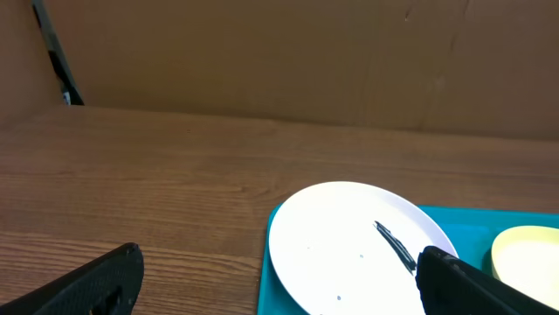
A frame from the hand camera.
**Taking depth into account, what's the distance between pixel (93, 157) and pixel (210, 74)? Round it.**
~10 inches

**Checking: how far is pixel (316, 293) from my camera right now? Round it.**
~10 inches

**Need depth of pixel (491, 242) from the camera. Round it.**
~13 inches

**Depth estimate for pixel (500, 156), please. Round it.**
~21 inches

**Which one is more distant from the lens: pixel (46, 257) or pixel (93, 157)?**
Pixel (93, 157)

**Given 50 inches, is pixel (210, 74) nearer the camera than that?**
Yes

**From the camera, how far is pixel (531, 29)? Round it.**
~19 inches

